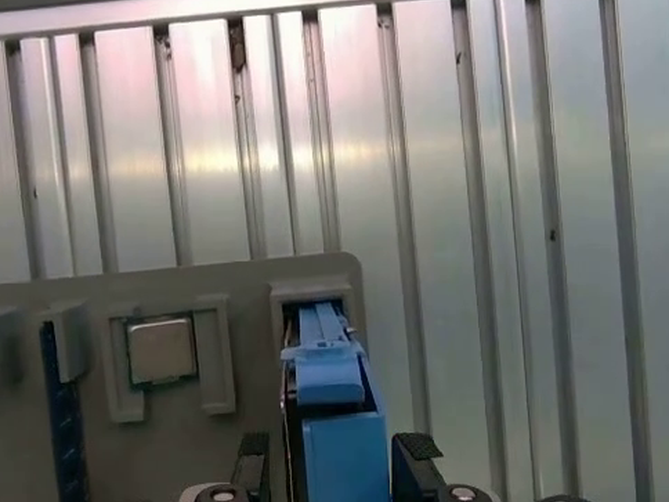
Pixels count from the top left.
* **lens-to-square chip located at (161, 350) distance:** 0.273 m.
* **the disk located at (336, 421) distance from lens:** 0.136 m.
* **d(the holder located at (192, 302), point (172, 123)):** 0.096 m.
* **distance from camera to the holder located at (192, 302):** 0.277 m.
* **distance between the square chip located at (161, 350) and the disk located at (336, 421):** 0.163 m.
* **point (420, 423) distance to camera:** 0.303 m.
